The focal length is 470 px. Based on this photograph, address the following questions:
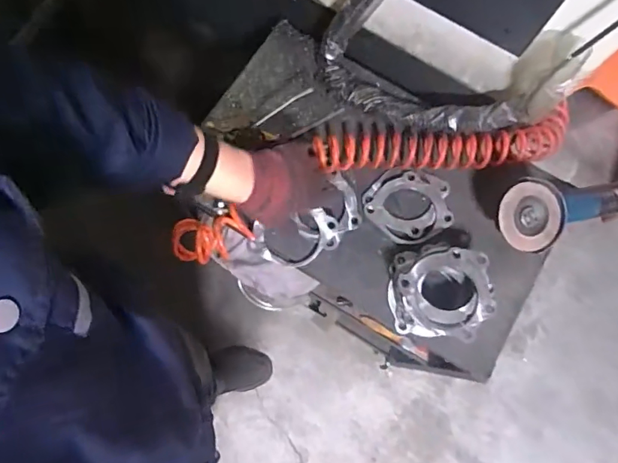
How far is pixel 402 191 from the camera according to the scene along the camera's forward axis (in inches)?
30.64

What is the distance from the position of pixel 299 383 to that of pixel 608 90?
3.660 feet

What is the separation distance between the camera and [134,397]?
32.6 cm

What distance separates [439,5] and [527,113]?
0.651ft

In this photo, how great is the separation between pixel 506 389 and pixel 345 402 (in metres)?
0.471

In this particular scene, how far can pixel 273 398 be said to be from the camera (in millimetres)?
1372

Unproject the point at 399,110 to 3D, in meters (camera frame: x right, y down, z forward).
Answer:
(0.151, -0.203, 0.791)

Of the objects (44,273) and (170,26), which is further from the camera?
(170,26)

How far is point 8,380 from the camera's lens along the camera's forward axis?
0.225 metres

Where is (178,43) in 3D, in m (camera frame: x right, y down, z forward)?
(-0.298, -0.431, 1.093)

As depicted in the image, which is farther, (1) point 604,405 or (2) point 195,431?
(1) point 604,405

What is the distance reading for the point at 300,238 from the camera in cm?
75.1

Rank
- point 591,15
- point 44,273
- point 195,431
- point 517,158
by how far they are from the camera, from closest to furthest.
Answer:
point 44,273
point 195,431
point 591,15
point 517,158

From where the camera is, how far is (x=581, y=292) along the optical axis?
1436 mm

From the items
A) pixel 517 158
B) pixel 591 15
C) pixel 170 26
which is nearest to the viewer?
pixel 591 15

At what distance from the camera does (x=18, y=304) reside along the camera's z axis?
23.6cm

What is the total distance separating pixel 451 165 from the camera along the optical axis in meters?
0.768

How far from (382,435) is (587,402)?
597 mm

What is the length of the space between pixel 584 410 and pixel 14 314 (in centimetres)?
152.1

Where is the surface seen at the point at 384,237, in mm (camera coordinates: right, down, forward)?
(122, 10, 763)

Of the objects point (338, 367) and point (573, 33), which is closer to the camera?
point (573, 33)

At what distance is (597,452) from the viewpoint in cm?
132.1

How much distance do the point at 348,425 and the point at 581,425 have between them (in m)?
0.664
